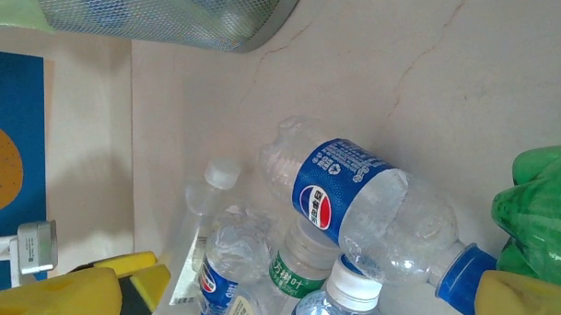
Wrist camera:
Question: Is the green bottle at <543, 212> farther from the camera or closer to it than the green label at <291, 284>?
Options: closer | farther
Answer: closer

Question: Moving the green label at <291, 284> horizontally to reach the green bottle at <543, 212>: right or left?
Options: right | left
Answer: right

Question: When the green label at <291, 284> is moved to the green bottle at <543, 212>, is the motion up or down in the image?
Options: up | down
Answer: up

